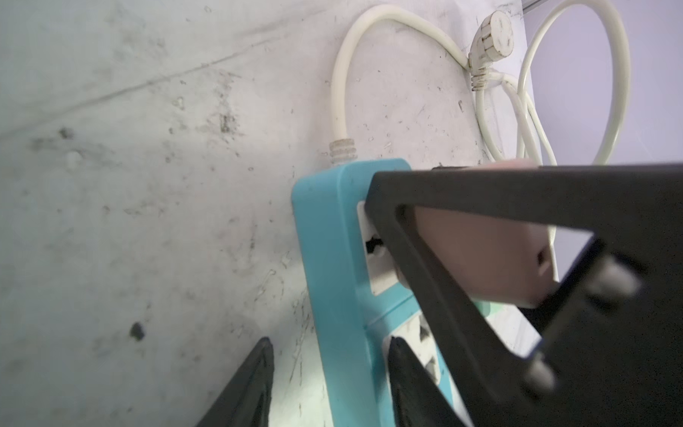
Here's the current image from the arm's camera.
I need to know which of the spot at pixel [469, 155] and the spot at pixel [159, 241] is farther from the camera. Tell me briefly. Answer: Looks like the spot at pixel [469, 155].
I need to know which of the pink plug at [487, 255] and the spot at pixel [404, 37] is farther from the camera. Tell me briefly. Answer: Looks like the spot at pixel [404, 37].
I need to know which of the spot at pixel [294, 33] and the spot at pixel [229, 285] is farther from the camera. Tell me briefly. Answer: Looks like the spot at pixel [294, 33].
I need to know which of the spot at pixel [236, 348] and the spot at pixel [73, 258] is farther from the camera. Tell me briefly. Answer: Looks like the spot at pixel [236, 348].
how far is the spot at pixel [159, 241] from the pink plug at [487, 255] in real life
I need it in millimeters. Tell me briefly. Answer: Looks like 102 mm.
